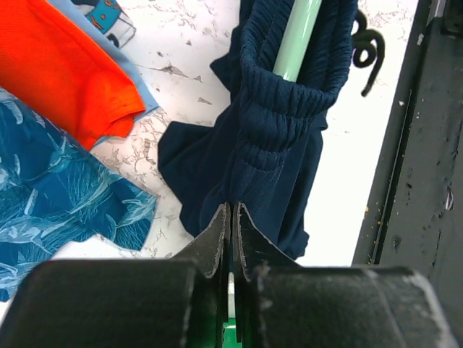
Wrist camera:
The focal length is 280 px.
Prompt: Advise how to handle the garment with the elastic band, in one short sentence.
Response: Grip the fabric gently but firmly and lift it slowly so it doesn't snag or stretch.

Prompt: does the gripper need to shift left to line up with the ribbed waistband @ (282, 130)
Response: no

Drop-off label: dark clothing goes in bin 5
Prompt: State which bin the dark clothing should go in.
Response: bin 5

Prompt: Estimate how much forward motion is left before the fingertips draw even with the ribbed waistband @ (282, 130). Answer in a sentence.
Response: For the fingertips to be even with the ribbed waistband @ (282, 130), the arm must advance 2.0 in.

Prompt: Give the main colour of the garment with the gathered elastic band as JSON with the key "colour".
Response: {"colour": "navy blue"}

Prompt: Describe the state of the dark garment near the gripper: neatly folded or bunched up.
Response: bunched up

